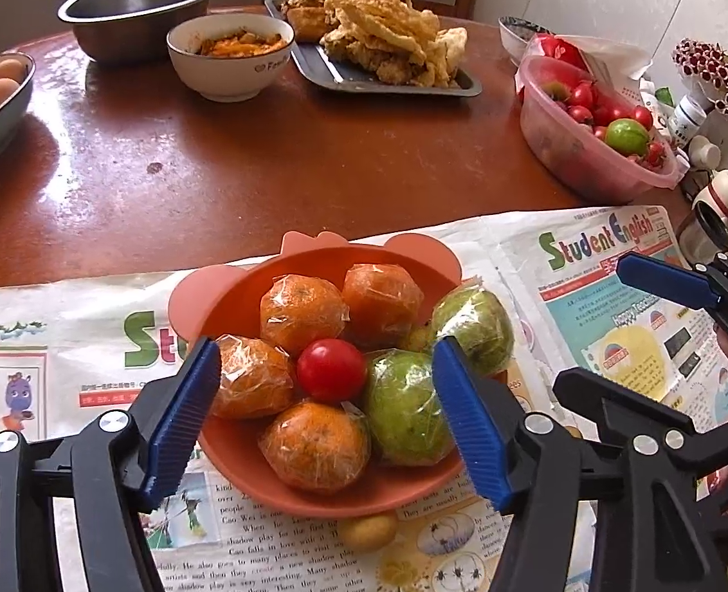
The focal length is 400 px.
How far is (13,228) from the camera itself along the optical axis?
194 millimetres

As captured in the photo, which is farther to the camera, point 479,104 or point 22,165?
point 479,104

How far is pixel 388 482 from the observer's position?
167mm

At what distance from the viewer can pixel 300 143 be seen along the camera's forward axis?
0.296 meters

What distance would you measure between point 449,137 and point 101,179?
11.91 inches

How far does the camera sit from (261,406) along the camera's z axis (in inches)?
6.09

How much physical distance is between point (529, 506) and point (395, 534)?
0.114 m

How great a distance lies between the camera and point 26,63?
220mm

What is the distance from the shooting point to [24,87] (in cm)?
20.3

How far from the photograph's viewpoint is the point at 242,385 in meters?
0.152

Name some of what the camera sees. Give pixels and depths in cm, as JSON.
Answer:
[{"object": "tomato", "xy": [332, 369], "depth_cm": 16.5}]

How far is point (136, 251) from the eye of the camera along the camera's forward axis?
213 mm

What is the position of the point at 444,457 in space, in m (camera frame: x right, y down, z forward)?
(0.039, 0.077, 0.175)

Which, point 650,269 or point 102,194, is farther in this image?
point 102,194

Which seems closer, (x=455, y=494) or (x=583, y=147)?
(x=455, y=494)

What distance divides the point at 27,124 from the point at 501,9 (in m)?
1.198

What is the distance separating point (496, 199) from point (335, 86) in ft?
0.572

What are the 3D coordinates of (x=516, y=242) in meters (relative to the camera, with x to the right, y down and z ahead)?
(0.115, -0.037, 0.281)
